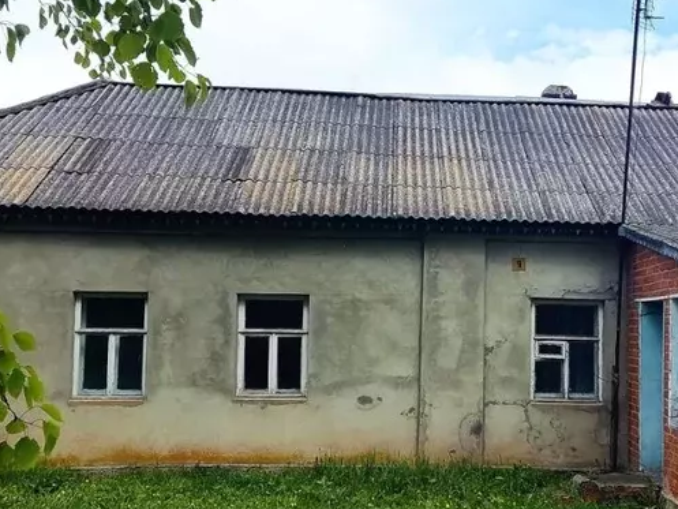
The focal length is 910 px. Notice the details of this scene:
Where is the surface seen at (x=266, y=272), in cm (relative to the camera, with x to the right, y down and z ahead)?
(-85, 22, 1126)

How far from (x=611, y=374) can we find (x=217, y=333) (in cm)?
484

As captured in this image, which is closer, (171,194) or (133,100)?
(171,194)

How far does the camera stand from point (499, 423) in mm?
10921

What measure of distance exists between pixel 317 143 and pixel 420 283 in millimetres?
3259

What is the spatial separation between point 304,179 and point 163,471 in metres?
4.03

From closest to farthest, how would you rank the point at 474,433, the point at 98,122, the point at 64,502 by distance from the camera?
the point at 64,502 < the point at 474,433 < the point at 98,122

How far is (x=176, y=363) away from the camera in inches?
441

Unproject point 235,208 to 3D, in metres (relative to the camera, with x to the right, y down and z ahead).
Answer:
(-1.20, -0.54, 11.05)

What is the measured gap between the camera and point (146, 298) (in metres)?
11.4

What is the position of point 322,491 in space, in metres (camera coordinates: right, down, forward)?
(-0.16, 2.52, 9.69)

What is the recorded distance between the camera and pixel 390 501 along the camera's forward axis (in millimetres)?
9341

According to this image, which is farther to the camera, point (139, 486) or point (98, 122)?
point (98, 122)

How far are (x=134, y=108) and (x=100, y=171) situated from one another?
265 centimetres

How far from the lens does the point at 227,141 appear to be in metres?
13.3

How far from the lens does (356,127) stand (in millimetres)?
14164

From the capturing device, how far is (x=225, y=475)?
35.2 ft

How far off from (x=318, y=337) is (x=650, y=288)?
4.00m

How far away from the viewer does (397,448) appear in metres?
11.0

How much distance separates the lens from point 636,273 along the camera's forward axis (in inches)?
413

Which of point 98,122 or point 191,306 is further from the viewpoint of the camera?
point 98,122

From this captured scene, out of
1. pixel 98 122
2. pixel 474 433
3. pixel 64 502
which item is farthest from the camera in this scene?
pixel 98 122

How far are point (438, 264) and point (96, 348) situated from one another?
4.26 metres
